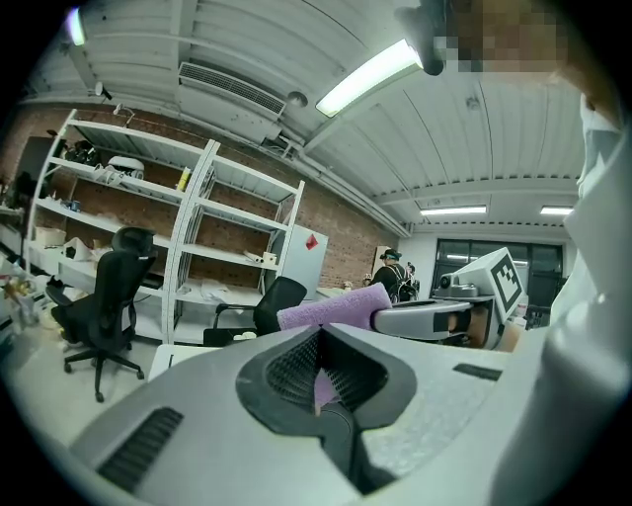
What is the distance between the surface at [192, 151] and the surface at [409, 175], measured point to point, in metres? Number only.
3.02
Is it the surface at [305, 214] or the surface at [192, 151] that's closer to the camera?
surface at [192, 151]
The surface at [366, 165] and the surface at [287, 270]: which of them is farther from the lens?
surface at [366, 165]
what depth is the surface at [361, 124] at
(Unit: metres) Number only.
1.51
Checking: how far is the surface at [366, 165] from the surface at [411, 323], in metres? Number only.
2.79
